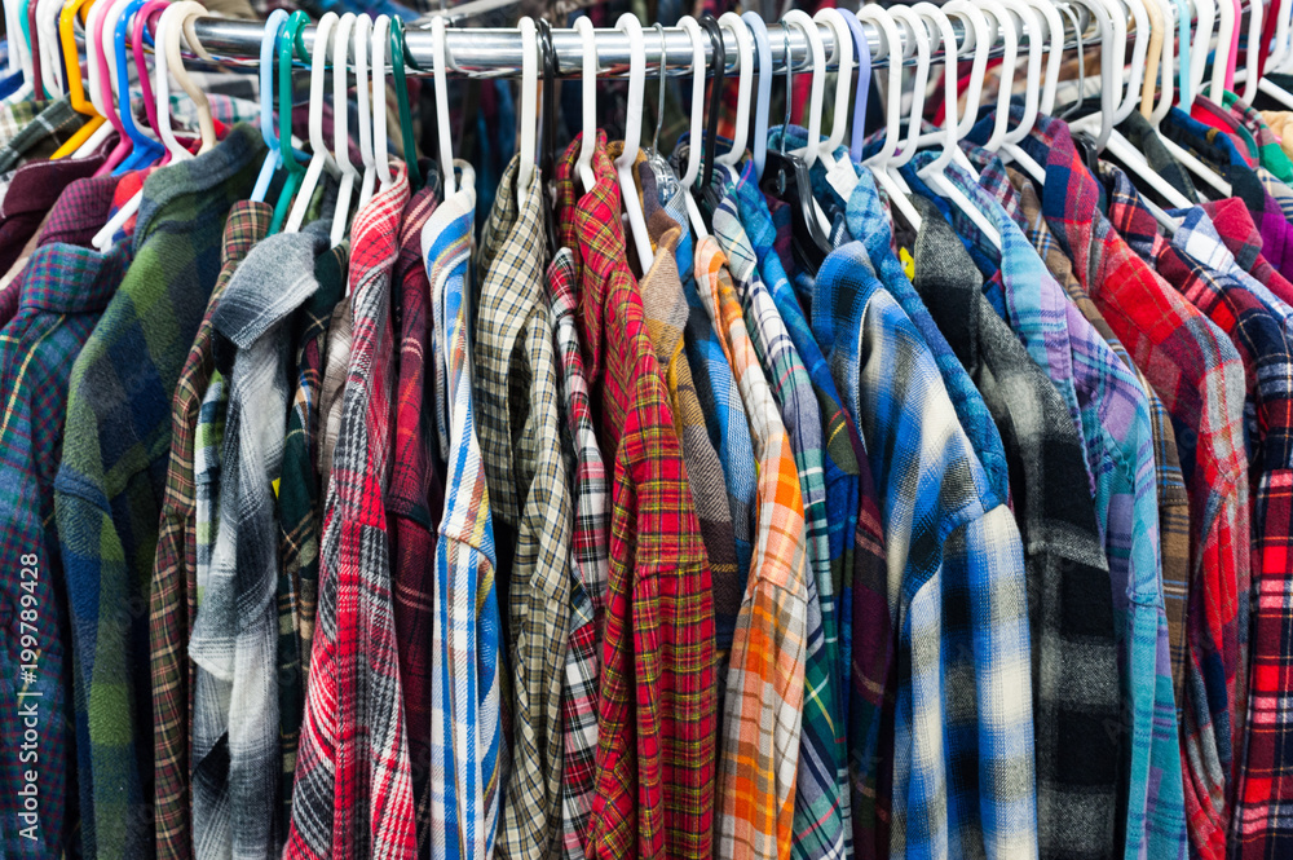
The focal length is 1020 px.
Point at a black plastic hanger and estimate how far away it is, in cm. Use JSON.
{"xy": [795, 194], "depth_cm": 72.3}
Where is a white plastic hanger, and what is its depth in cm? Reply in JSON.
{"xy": [634, 136], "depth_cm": 67.9}
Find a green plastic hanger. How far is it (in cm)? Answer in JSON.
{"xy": [285, 115], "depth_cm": 66.4}
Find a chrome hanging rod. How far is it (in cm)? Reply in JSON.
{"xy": [566, 51], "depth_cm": 66.2}
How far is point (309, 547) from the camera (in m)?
0.583
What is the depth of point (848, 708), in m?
0.608
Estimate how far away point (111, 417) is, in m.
0.582
